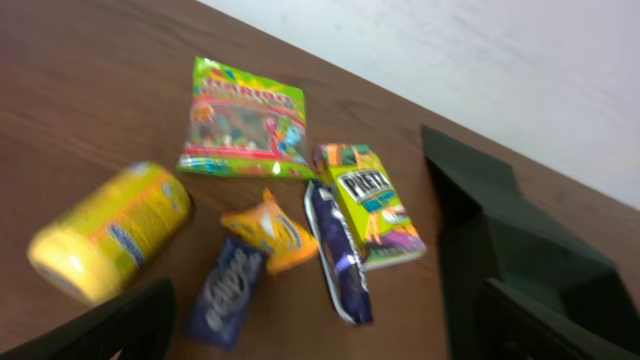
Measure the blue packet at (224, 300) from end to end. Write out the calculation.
Actual span ≈ 7.6 cm
Edges: (207, 341), (249, 246)
Span in pixels = √((249 − 207)² + (341 − 246)²) = 104 px
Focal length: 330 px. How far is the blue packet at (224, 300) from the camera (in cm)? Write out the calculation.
Depth = focal length × actual span ÷ span in pixels = 330 × 7.6 ÷ 104 = 24.1 cm
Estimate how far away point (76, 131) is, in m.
0.297
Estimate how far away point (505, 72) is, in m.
0.567
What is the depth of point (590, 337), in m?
0.062
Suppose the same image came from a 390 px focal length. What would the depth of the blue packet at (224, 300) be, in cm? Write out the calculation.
Depth = focal length × actual span ÷ span in pixels = 390 × 7.6 ÷ 104 = 28.5 cm
